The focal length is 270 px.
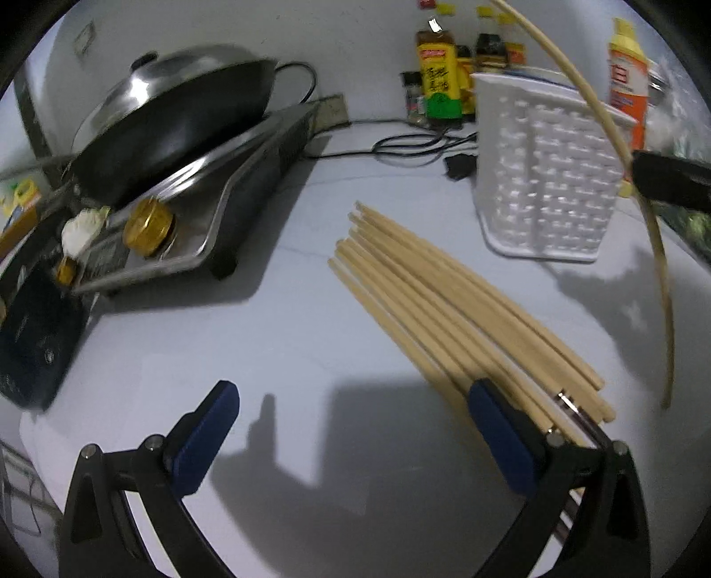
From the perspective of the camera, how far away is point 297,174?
0.343m

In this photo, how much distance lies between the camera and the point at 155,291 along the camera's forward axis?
245mm

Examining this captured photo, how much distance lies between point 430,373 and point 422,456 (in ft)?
0.137

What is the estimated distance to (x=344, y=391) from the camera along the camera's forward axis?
136 millimetres

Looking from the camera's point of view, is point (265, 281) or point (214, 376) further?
point (265, 281)

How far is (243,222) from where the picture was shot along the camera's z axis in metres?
0.231

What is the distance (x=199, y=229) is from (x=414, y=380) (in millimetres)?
153

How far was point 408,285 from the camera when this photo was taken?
0.544ft

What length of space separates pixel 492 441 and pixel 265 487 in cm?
10.7

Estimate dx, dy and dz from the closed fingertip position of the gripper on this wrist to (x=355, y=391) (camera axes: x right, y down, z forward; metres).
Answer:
(0.002, 0.010, 0.005)

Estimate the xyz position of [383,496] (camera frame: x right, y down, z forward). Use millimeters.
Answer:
(14, 86, 98)

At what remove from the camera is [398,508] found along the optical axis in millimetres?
93

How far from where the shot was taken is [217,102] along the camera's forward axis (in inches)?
7.11

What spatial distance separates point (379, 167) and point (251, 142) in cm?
15.3

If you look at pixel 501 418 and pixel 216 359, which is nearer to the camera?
pixel 501 418

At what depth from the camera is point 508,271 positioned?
0.161 m

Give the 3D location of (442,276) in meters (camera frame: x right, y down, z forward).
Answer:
(0.057, -0.017, 0.165)

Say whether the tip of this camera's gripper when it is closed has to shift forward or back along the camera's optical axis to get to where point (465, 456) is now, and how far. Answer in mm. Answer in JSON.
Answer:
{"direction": "back", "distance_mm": 29}

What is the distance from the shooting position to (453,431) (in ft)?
0.363

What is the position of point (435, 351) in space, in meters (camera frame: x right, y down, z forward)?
(0.043, 0.024, 0.135)

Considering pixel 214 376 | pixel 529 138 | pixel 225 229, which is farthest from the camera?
pixel 225 229

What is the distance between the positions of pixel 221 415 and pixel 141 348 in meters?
0.177

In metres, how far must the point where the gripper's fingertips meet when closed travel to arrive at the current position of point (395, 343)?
0.032

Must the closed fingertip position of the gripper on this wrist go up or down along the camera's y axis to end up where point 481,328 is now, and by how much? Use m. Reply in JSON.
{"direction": "up", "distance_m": 0.021}

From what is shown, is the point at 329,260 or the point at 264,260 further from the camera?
the point at 264,260

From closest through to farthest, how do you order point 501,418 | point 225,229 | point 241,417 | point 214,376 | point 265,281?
point 501,418 < point 241,417 < point 214,376 < point 225,229 < point 265,281

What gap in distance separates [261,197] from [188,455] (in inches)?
10.30
